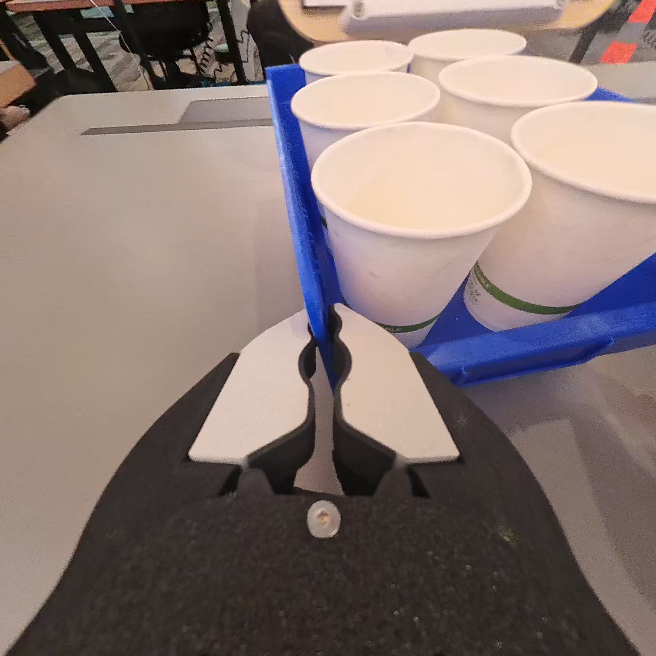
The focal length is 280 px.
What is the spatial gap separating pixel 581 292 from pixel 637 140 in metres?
0.07

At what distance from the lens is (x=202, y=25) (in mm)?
1740

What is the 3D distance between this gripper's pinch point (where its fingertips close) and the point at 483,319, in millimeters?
121

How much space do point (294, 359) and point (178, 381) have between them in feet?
0.51

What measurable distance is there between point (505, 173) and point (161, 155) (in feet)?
1.49

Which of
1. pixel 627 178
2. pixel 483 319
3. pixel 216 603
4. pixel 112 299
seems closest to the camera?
pixel 216 603

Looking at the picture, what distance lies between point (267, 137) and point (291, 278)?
291 millimetres

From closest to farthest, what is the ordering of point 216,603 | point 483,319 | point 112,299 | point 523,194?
point 216,603 → point 523,194 → point 483,319 → point 112,299

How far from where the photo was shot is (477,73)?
0.18m

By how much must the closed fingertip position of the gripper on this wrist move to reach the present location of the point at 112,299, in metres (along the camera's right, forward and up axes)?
(-0.196, 0.108, 0.016)

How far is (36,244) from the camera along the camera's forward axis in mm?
297

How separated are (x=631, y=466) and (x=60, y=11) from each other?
3000 millimetres

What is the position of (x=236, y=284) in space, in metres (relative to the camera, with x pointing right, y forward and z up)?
(-0.085, 0.255, 0.040)

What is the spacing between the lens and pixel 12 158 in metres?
0.40

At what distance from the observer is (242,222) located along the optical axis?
30.4cm

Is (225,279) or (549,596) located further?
(225,279)

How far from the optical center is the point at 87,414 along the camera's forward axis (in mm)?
194

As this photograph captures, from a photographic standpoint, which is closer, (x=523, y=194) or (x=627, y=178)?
(x=523, y=194)

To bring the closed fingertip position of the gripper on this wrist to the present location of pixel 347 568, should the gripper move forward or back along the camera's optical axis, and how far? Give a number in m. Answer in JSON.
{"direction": "back", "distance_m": 0.100}

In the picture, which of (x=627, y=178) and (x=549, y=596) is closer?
(x=549, y=596)

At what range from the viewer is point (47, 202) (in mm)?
338

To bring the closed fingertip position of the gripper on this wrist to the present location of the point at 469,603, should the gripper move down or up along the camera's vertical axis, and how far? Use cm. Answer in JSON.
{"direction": "down", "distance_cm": 4.9}

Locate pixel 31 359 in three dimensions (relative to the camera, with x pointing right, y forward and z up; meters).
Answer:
(-0.236, 0.219, -0.025)

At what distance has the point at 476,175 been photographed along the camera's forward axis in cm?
13.2

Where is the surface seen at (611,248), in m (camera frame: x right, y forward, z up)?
(0.119, 0.116, 0.033)

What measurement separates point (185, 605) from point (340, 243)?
119mm

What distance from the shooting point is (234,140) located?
1.344 ft
